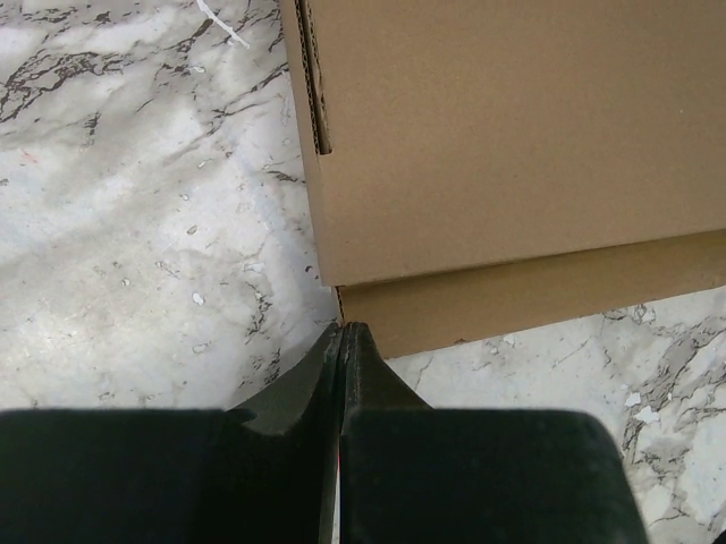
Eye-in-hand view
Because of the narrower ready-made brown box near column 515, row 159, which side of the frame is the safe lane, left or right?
left

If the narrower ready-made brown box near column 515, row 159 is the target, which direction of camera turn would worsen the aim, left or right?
left

